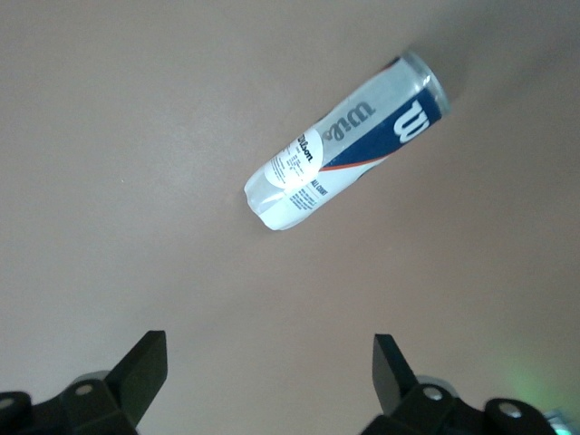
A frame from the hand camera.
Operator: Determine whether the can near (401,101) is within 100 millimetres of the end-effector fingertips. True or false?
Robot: False.
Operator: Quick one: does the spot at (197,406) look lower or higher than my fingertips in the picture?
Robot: Lower.
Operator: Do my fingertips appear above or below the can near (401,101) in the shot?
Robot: Below.
